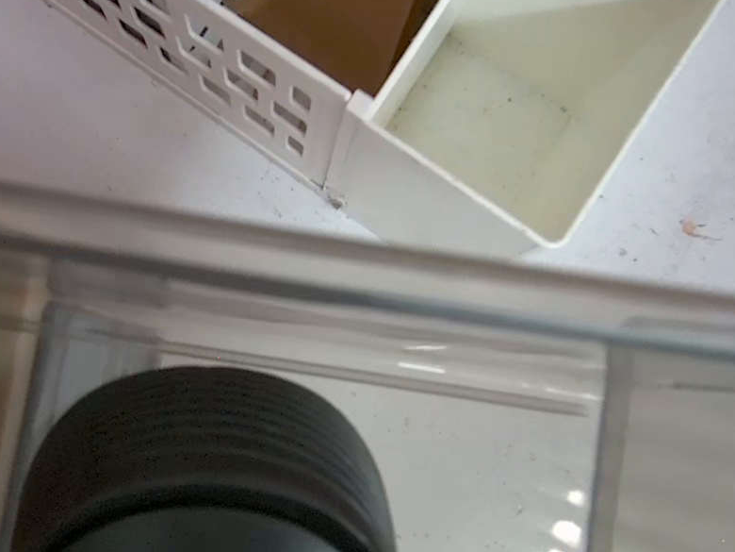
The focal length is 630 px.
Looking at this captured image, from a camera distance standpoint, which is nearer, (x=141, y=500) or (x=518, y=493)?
(x=141, y=500)

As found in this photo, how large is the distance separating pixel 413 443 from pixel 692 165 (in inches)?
5.99

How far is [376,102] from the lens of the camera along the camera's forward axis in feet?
0.637

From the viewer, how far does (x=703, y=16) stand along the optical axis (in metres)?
0.214

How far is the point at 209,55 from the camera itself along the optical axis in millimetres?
220

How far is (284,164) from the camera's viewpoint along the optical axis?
0.882 ft

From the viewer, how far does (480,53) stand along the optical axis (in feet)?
0.949

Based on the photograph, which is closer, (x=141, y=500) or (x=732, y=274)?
(x=141, y=500)

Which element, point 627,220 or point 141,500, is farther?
point 627,220

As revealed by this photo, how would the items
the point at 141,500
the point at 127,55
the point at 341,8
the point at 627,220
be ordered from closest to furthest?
the point at 141,500 < the point at 341,8 < the point at 127,55 < the point at 627,220

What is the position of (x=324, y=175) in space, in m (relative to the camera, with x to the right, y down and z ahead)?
(-0.019, -0.036, 0.253)

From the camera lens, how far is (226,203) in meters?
0.270

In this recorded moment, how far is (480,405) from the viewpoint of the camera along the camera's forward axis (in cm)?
27.6

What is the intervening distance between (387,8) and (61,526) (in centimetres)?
19.5

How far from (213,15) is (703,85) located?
20.9 cm

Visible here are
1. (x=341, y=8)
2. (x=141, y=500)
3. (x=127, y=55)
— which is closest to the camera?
(x=141, y=500)

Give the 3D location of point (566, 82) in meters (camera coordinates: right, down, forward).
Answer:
(0.070, -0.068, 0.279)

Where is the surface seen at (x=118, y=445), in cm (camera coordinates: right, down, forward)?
(-3.4, 2.2, 8.1)

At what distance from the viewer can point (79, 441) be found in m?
0.083

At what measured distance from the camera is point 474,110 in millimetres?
287

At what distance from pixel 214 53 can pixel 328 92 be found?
0.051 m

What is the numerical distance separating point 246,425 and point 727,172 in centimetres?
27.2

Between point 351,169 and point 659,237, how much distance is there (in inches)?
5.39
